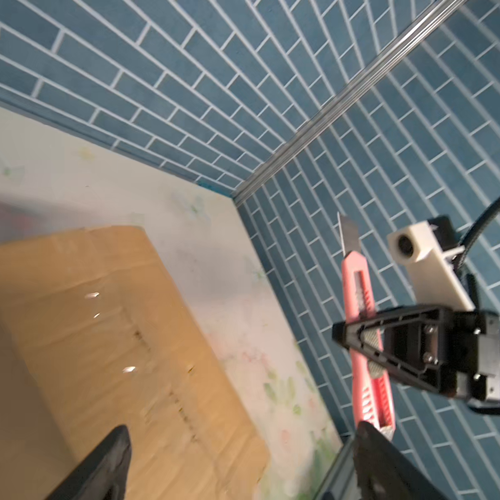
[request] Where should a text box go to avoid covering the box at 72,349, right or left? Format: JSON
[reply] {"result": "right"}
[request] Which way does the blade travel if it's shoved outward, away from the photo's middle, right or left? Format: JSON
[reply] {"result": "right"}
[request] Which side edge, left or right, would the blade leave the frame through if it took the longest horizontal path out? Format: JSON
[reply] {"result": "left"}
